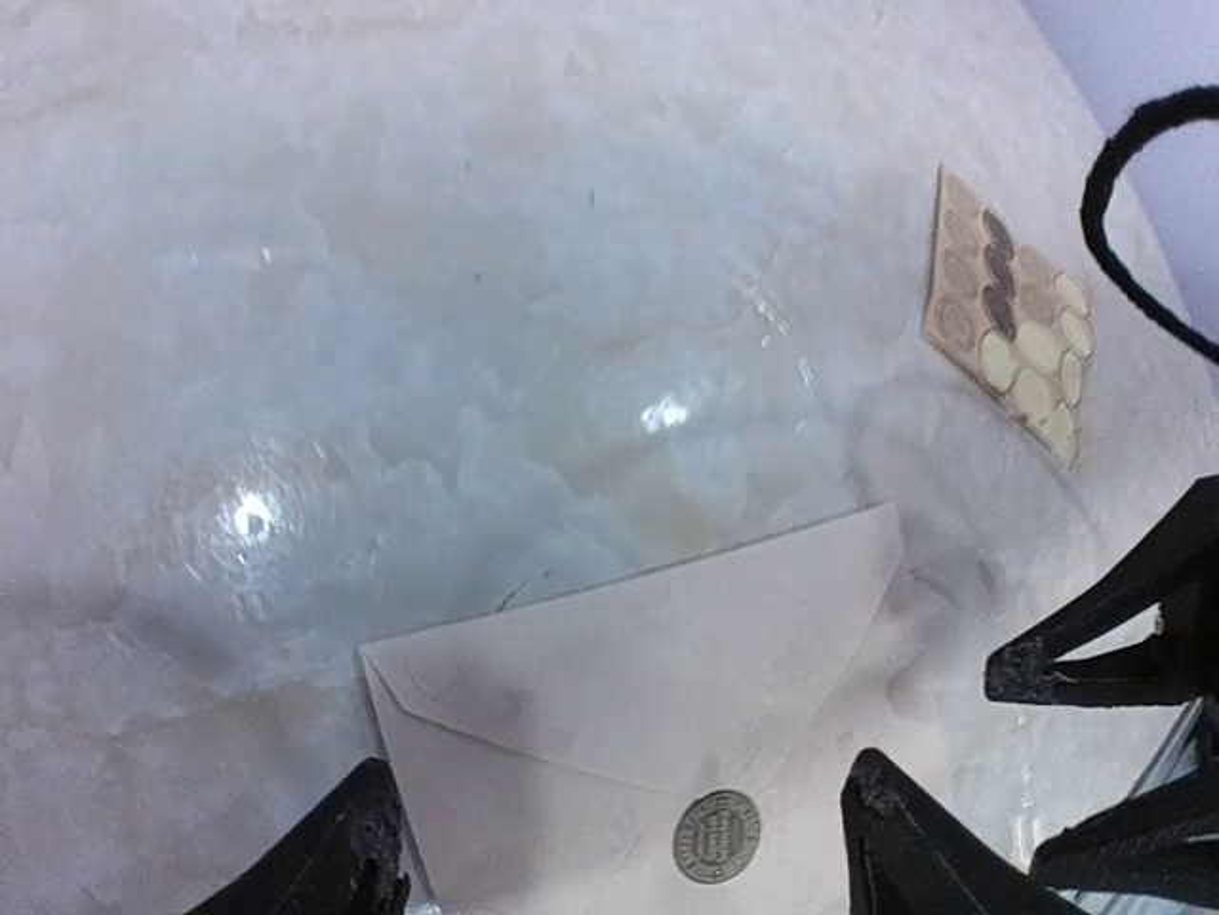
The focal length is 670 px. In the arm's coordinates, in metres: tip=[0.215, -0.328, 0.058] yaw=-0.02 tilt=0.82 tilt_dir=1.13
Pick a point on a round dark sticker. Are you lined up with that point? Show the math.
Round dark sticker: pixel (717, 837)
Spot straight below the gripper: (522, 744)
Error right in the picture ≈ 0.052 m
Error up in the picture ≈ -0.030 m
Picture right, in the arm's axes = (cos(yaw), sin(yaw)) = (cos(-0.02), sin(-0.02)) = (1.000, -0.020)
Picture up, in the arm's axes = (-sin(yaw), cos(yaw)) = (0.020, 1.000)
Move = error right · picture right + error up · picture up = 0.052 · (1.000, -0.020) + (-0.030) · (0.020, 1.000) = (0.051, -0.031) m
Target = tip + move = (0.215, -0.328) + (0.051, -0.031) = (0.266, -0.359) m
Distance to move = √(0.051² + (-0.031)²) = 0.060 m
Lined up (within 0.02 m)? 0.060 ≥ 0.02, so no
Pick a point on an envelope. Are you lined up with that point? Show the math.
Envelope: pixel (637, 744)
Spot straight below the gripper: (522, 744)
Error right in the picture ≈ 0.029 m
Error up in the picture ≈ -0.001 m
Picture right, in the arm's axes = (cos(yaw), sin(yaw)) = (cos(-0.02), sin(-0.02)) = (1.000, -0.020)
Picture up, in the arm's axes = (-sin(yaw), cos(yaw)) = (0.020, 1.000)
Move = error right · picture right + error up · picture up = 0.029 · (1.000, -0.020) + (-0.001) · (0.020, 1.000) = (0.029, -0.002) m
Target = tip + move = (0.215, -0.328) + (0.029, -0.002) = (0.244, -0.330) m
Distance to move = √(0.029² + (-0.002)²) = 0.029 m
Lined up (within 0.02 m)? 0.029 ≥ 0.02, so no
